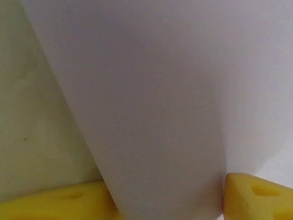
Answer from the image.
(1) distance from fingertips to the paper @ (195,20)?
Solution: Around 4.7 cm
